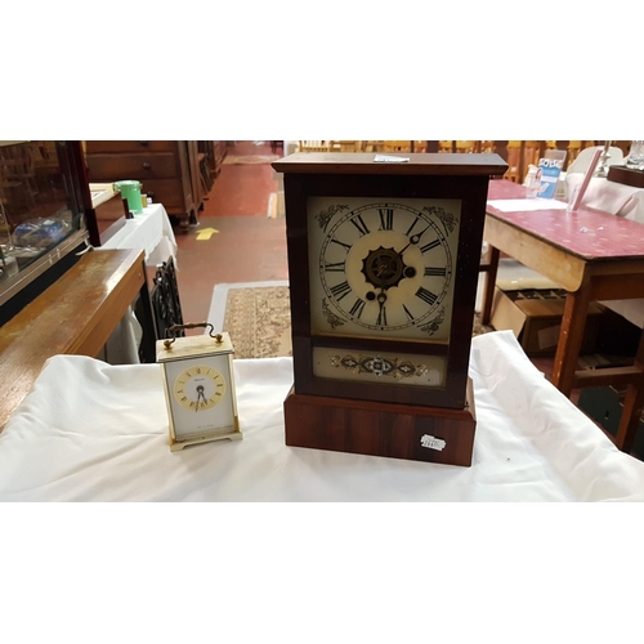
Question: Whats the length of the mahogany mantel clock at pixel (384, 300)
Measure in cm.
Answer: 31.8 cm

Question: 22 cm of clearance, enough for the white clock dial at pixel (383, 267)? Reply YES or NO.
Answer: YES

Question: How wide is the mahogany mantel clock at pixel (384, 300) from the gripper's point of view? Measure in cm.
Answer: 19.8 cm

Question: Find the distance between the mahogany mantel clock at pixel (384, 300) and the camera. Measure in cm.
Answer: 78.0 cm

